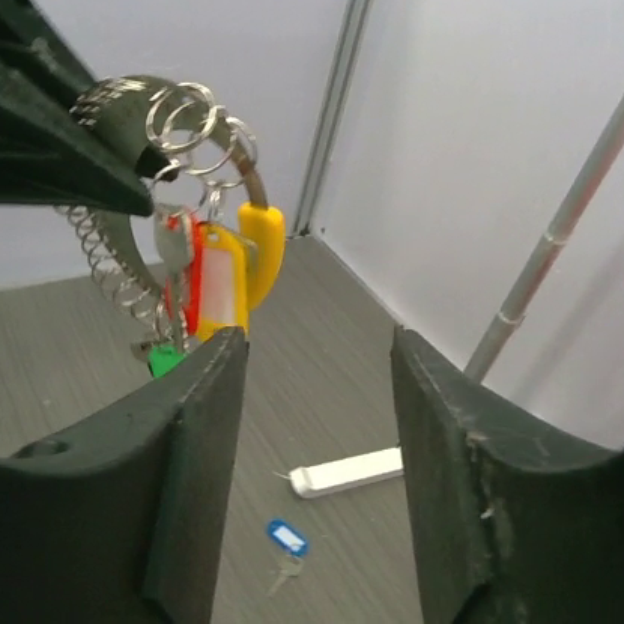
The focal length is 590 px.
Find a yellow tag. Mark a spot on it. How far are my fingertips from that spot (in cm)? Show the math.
Where the fingertips would meet: pixel (317, 340), depth ~ 14.9 cm
Yellow tag: pixel (224, 308), depth ~ 19.5 cm
Ahead = object depth - fingertip depth = 19.5 - 14.9 = 4.6 cm
Right of the fingertips ~ -3.1 cm
Down from the fingertips ~ -0.5 cm
Total distance = sqrt(ahead**2 + right**2 + down**2) = sqrt(4.6**2 + (-3.1)**2 + (-0.5)**2) = 5.6 cm
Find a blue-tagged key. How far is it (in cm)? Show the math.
Pixel: (281, 533)
Opposite edges: (272, 521), (305, 554)
Size in the image = sqrt((305 - 272)**2 + (554 - 521)**2) = 47 px
Physical size ~ 4.8 cm
Distance = focal length * physical size / size in the image = 590 * 4.8 / 47 = 60.3 cm
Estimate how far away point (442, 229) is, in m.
0.893
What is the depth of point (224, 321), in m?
0.196
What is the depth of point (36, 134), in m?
0.205
